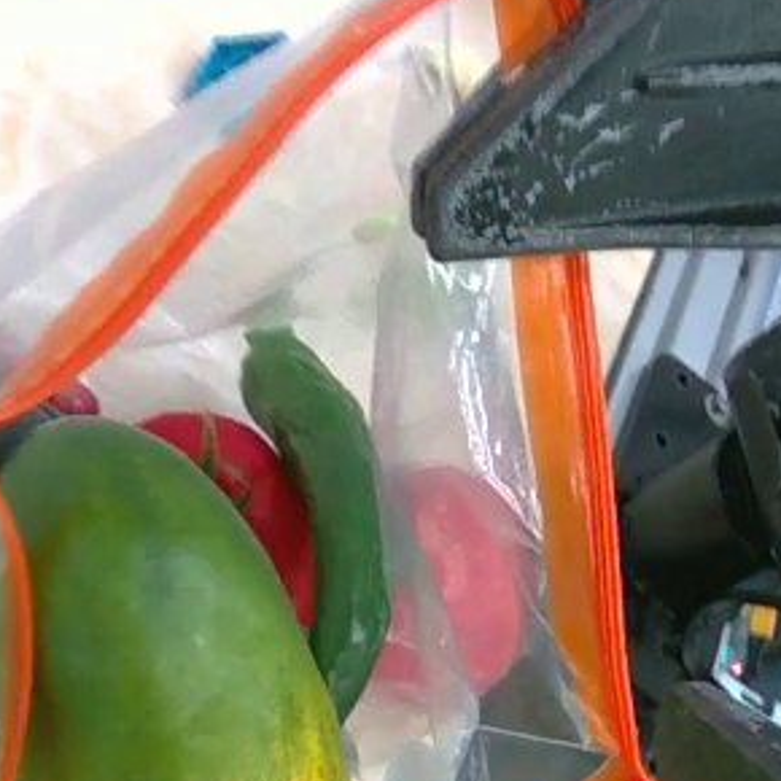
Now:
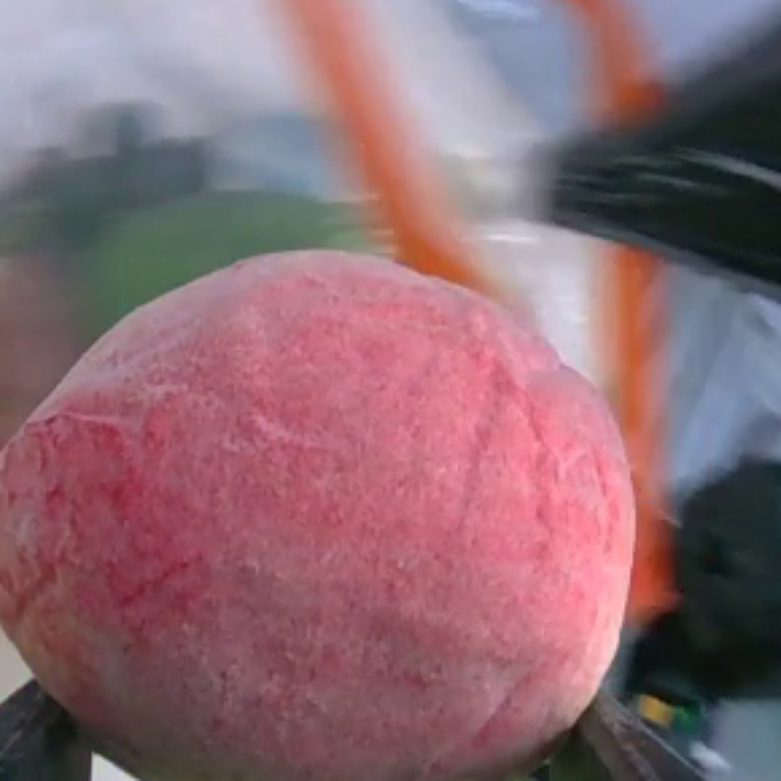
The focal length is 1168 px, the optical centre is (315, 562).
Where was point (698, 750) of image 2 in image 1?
out of view
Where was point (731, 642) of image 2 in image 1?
out of view
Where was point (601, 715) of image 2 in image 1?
on the gripper
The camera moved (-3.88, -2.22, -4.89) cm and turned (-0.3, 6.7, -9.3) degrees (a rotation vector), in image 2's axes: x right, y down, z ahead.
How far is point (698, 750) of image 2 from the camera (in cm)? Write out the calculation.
Match in image 1: out of view, so can't triangulate
Estimated depth ≈ 57.3 cm
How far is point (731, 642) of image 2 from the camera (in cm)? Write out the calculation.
Match in image 1: out of view, so can't triangulate
Estimated depth ≈ 42.6 cm
